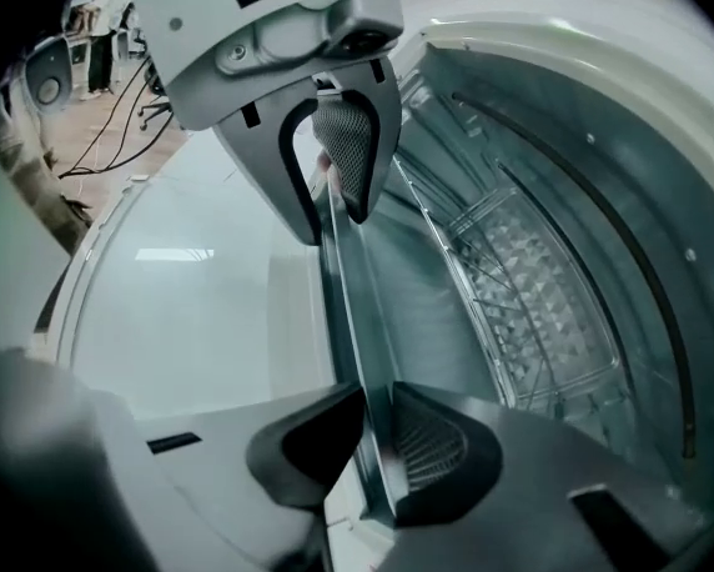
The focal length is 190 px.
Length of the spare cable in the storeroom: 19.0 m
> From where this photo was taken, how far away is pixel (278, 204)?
9.7 centimeters
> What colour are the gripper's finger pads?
Black and dark grey
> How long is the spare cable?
19.0 m
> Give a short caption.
Robot grippers hold the edge of a thin panel beside an open appliance-like cavity.
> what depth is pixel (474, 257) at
27.9 centimeters
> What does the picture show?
A wide-angle view shows grey grippers with dark pads at a thin upright panel, next to a pale surface and a cavity with a textured panel inside.
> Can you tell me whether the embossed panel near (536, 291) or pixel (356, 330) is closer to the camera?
pixel (356, 330)
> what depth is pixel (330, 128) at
10.8 centimeters
